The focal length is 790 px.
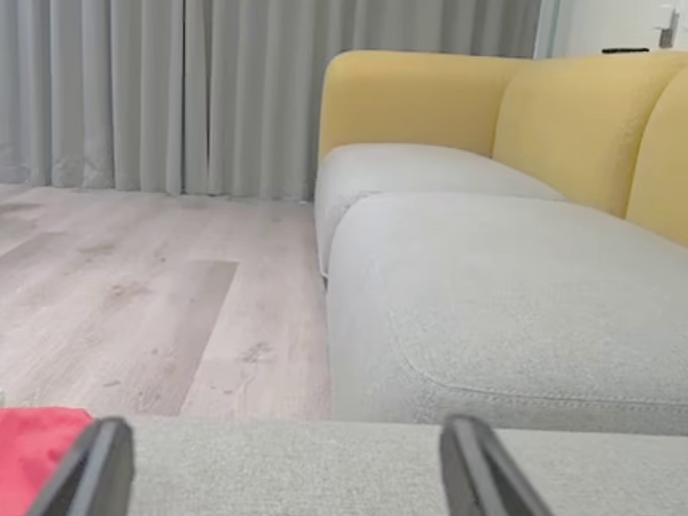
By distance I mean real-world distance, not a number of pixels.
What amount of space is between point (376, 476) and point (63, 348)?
1.350 m

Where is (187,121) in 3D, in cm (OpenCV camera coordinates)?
(-71.0, -60.9, 364.2)

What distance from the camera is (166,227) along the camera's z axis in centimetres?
289.1

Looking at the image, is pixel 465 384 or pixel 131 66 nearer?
pixel 465 384

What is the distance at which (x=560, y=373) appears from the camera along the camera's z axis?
691 millimetres

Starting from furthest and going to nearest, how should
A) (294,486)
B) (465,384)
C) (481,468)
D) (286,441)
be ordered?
1. (465,384)
2. (286,441)
3. (294,486)
4. (481,468)

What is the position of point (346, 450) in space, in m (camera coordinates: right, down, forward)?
(0.002, 0.108, 0.432)

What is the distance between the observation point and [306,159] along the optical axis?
3.700 metres

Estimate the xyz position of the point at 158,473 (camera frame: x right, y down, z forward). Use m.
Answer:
(-0.094, 0.109, 0.384)

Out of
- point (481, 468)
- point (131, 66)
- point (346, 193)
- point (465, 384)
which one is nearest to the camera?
point (481, 468)

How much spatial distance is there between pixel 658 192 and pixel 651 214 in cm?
4.4

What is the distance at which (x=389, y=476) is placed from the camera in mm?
398

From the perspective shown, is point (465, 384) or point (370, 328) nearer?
point (465, 384)

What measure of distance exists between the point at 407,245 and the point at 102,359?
73.7 cm

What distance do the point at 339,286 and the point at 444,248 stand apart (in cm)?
24.7

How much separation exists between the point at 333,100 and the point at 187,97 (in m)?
0.973

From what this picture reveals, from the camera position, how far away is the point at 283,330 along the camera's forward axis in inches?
71.91

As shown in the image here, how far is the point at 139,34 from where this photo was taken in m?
3.567

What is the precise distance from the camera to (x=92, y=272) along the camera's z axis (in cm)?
218.3

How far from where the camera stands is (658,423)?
0.675m

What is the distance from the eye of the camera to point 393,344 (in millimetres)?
776

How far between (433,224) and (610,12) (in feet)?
6.148

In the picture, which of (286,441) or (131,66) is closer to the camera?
(286,441)
